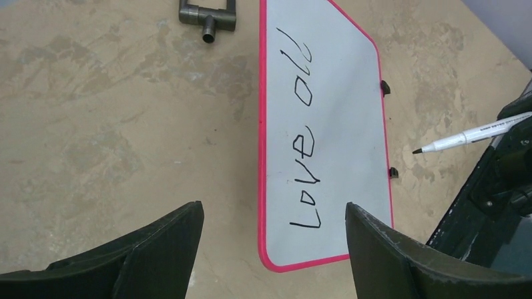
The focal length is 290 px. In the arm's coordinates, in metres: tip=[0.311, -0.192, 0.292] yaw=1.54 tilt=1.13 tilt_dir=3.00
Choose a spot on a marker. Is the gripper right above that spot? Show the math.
Marker: at (494, 129)
Where the gripper would land: (236, 230)
Offset right in the picture ≈ 0.152 m
Offset up in the picture ≈ 0.057 m
Picture right, in the arm's axes = (cos(yaw), sin(yaw)) = (cos(1.54), sin(1.54)) = (0.031, 1.000)
Picture up, in the arm's axes = (-sin(yaw), cos(yaw)) = (-1.000, 0.031)
Move = offset right × picture right + offset up × picture up = 0.152 × (0.031, 1.000) + 0.057 × (-1.000, 0.031) = (-0.052, 0.154) m
Goal = tip + move = (0.311, -0.192) + (-0.052, 0.154) = (0.259, -0.038) m
Length of the move = √((-0.052)² + 0.154²) = 0.163 m
Lined up (within 0.02 m)? 0.163 ≥ 0.02, so no
